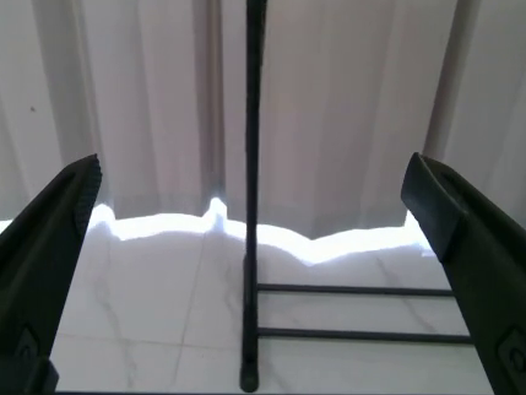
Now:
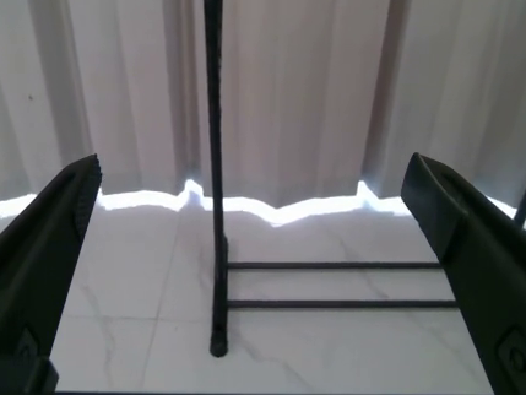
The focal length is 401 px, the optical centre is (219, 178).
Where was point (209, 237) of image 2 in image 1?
[237, 258]
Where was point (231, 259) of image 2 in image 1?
[261, 281]
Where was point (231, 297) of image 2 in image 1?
[261, 324]
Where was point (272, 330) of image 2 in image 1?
[307, 364]
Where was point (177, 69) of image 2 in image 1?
[206, 74]
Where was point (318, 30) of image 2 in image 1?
[362, 33]
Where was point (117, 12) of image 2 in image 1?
[143, 13]
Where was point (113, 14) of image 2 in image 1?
[140, 15]
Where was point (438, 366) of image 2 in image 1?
out of view
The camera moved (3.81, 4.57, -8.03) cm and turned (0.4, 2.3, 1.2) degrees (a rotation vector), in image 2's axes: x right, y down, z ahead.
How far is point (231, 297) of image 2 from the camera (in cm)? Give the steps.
Same point in image 1: (261, 324)
Lens distortion: small
Without the rotation = (261, 324) rotated by (-0.4, -2.3, -1.2) degrees = (248, 326)
Shift in y = 326 - 297 = 29 px
Pixels from centre = 326 - 178 = 148 px
Depth = (focal length * move down - pixels from centre * move ahead) / shift = (401 * 4.57 - 148 * (-8.03)) / 29 = (1832.57 - (-1188.44)) / 29 = 3021.01 / 29 = 104.2 cm
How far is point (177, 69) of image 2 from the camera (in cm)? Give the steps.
Same point in image 1: (206, 74)
Lens distortion: small
Without the rotation = (206, 74) rotated by (-0.4, -2.3, -1.2) degrees = (188, 77)
Shift in x = 188 - 177 = 11 px
Pixels from centre = 188 - 219 = -31 px
Depth = (focal length * move right - pixels from centre * move ahead) / shift = (401 * 3.81 - (-31) * (-8.03)) / 11 = (1527.81 - 248.93) / 11 = 1278.88 / 11 = 116.3 cm
